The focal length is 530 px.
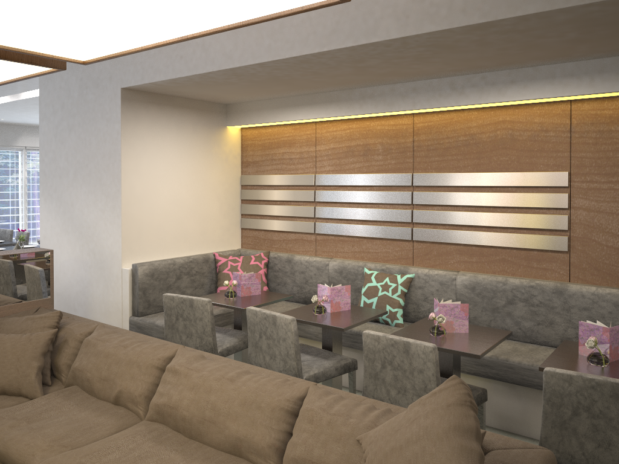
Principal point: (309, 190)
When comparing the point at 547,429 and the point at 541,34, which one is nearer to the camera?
the point at 547,429

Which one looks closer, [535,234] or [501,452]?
[501,452]

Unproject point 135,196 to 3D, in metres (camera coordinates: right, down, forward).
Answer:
(-1.35, 0.05, 4.15)

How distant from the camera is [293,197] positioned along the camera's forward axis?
4665 mm

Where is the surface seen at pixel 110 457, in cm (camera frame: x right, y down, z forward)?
(-77, 104, 207)

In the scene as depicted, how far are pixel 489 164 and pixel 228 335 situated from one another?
6.87 ft

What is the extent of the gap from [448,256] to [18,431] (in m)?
2.78

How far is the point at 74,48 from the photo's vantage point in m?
1.75

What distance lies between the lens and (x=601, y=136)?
3.24 metres

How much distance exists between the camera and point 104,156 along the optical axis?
418 centimetres

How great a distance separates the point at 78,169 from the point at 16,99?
313cm

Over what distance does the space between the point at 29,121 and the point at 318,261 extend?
23.2 ft

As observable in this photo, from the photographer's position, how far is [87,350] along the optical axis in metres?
2.77

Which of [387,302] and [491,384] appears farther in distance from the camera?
[387,302]

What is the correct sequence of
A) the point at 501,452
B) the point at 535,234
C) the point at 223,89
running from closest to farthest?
the point at 501,452
the point at 535,234
the point at 223,89

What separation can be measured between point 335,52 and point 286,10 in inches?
63.7

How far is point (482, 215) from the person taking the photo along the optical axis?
367 cm

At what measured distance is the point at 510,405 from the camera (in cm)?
313

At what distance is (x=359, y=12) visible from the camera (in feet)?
9.05

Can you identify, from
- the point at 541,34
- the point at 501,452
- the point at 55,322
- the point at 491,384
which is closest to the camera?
the point at 501,452

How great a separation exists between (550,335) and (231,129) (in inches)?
123

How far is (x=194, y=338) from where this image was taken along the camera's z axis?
10.8ft

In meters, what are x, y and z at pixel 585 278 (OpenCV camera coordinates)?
(1.70, 0.55, 3.30)
